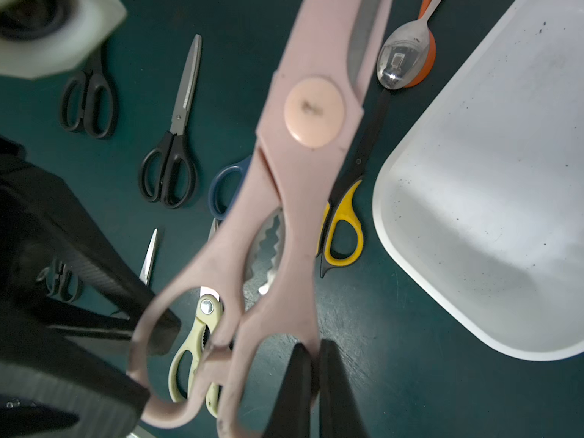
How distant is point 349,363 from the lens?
249mm

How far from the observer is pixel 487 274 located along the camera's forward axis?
212 millimetres

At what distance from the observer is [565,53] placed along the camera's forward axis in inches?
7.52

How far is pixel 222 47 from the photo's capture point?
269 millimetres

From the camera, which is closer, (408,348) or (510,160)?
(510,160)

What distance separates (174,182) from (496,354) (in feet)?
1.156

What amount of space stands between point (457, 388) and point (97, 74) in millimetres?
482

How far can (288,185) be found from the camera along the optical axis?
8.0 cm

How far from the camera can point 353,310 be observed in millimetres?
247

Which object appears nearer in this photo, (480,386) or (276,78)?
(276,78)

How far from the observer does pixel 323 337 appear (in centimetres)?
25.6

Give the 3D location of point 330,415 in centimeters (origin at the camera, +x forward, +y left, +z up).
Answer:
(6.2, -1.0, -4.5)

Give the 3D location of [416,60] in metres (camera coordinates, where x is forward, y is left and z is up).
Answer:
(0.221, -0.111, 0.132)

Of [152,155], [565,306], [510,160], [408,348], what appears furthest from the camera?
[152,155]

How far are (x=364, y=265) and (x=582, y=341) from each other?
0.481 ft

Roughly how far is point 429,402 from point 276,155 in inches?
10.69

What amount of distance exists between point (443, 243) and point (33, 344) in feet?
0.839

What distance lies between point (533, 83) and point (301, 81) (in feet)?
0.792

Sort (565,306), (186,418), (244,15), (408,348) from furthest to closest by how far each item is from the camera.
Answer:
(244,15) → (408,348) → (565,306) → (186,418)

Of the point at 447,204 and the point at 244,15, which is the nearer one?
the point at 447,204

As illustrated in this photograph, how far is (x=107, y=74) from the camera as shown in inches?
11.89

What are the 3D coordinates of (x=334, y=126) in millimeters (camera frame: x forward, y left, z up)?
(74, -13, 25)

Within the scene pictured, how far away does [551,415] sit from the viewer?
21.1 cm
